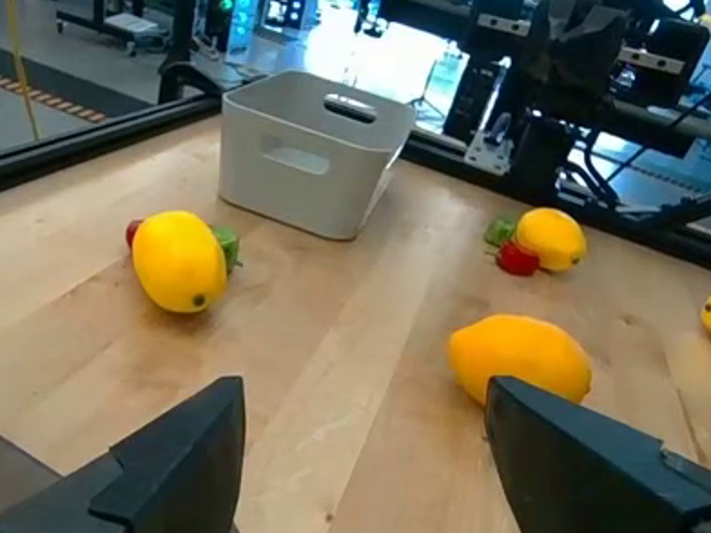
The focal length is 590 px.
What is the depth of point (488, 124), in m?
0.72
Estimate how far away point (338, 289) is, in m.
0.41
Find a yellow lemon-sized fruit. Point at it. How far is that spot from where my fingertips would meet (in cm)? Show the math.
Where the fingertips would meet: at (367, 413), depth ≈ 11.0 cm
Yellow lemon-sized fruit: at (176, 252), depth ≈ 32.2 cm
Forward = object depth − fingertip depth = 32.2 − 11.0 = 21.2 cm
Right of the fingertips ≈ -8.5 cm
Down from the fingertips ≈ -5.1 cm
Total distance = √(forward² + right² + down²) = √(21.2² + (-8.5)² + (-5.1)²) = 23.4 cm
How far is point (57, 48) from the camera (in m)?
3.74
